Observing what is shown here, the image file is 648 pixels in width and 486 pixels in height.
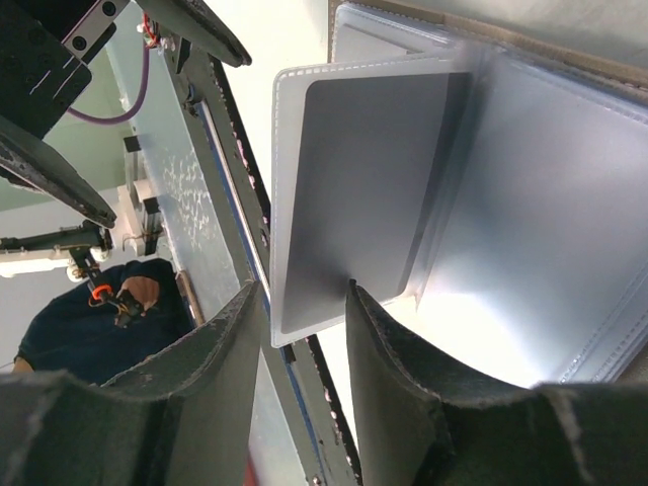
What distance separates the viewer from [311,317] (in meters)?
0.148

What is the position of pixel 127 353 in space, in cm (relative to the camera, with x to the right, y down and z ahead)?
(-48.8, 27.4, 105.9)

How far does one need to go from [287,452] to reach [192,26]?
1.355 feet

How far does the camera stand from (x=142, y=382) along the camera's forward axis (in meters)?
0.070

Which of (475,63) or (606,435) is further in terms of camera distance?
(475,63)

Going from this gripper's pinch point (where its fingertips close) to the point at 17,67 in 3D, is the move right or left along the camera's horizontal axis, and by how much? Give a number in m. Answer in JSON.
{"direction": "left", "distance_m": 0.116}

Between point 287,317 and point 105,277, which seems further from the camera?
point 105,277

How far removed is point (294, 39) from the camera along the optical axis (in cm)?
21.6

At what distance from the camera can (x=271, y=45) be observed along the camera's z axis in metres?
0.237

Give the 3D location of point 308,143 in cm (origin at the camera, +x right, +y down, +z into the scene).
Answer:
(-0.4, -2.4, 10.6)

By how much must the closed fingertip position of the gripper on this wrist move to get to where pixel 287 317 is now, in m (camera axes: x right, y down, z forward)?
(-0.005, 0.007, -0.009)

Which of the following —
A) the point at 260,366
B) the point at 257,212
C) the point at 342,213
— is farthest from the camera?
the point at 260,366

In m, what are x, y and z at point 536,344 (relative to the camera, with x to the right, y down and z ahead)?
(0.059, 0.028, 0.123)

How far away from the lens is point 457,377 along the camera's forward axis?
7.5 cm

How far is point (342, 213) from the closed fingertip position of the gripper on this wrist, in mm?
36

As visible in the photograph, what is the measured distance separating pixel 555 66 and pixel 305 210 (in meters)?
0.069

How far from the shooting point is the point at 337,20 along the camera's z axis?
0.515 ft

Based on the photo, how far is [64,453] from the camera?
0.034 metres

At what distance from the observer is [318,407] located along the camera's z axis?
12.96 inches

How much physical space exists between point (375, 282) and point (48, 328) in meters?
1.184

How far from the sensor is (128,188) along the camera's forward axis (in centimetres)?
99.4

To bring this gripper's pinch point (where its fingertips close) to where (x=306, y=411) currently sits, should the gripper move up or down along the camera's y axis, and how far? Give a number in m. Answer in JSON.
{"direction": "down", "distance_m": 0.122}

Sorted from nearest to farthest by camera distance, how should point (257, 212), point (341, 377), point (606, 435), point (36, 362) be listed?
point (606, 435) < point (341, 377) < point (257, 212) < point (36, 362)

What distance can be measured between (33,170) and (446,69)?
5.07 inches

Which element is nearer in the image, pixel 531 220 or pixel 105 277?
pixel 531 220

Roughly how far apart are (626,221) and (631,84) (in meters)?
0.029

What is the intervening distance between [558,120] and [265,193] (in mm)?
235
